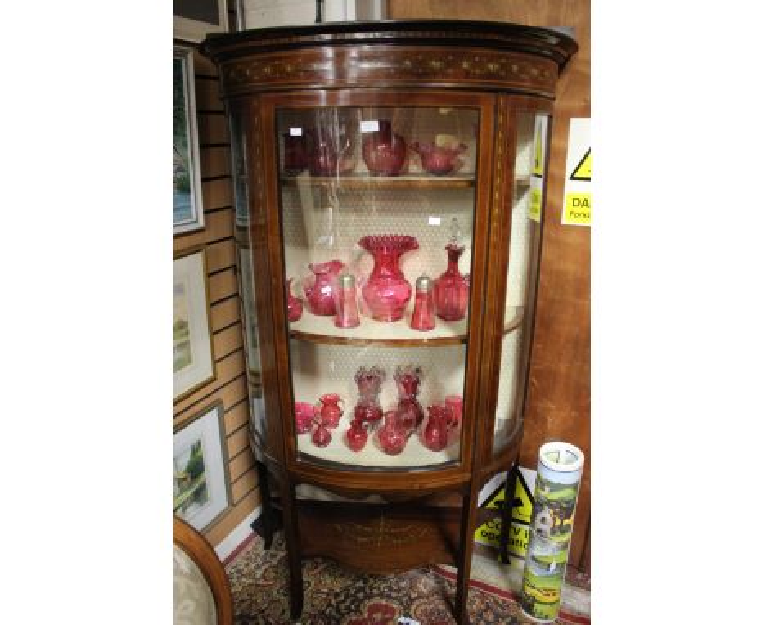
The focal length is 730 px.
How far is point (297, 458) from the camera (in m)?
2.365
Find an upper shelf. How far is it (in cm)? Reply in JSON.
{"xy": [388, 180], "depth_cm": 218.5}
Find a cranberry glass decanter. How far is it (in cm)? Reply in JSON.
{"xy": [452, 283], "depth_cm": 229.3}
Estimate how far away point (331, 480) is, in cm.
233.9
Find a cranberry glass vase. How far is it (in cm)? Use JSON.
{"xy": [387, 275], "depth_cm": 235.2}
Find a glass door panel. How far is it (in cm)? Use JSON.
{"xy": [378, 280], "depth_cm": 235.0}
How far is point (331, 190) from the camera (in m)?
2.231
